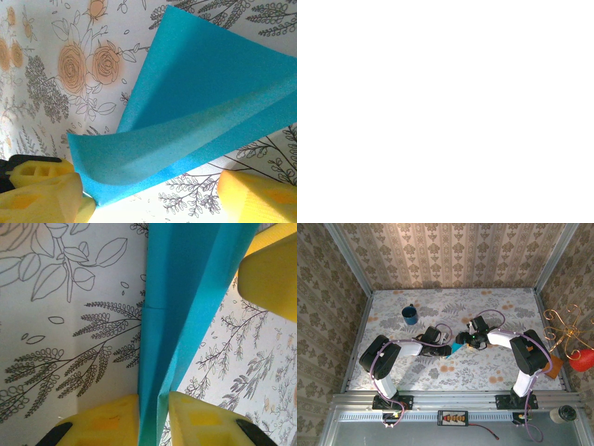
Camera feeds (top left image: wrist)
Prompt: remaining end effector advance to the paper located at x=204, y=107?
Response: 0.9 cm

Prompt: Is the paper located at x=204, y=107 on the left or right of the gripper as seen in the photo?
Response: right

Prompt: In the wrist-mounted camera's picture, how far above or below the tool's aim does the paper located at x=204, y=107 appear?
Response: up: 3.7 cm

